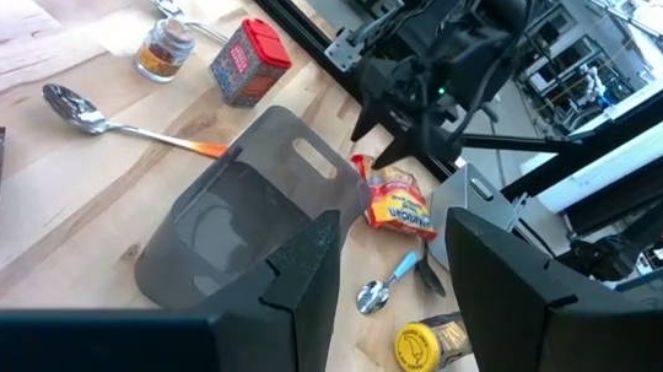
Straight-line range from the fingertips to the grey bin at 259,195: 32.6 centimetres.
In this image, the small spice jar at 166,48 sits on the gripper's left.
The forward offset of the small spice jar at 166,48 from the gripper's fingertips along the gripper's axis is 29.9 centimetres.
